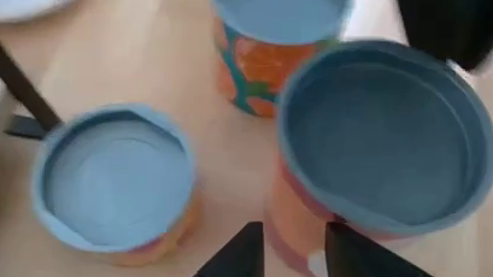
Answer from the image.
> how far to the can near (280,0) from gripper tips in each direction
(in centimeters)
0.2 centimeters to the left / 7.0 centimeters up / 9.7 centimeters forward
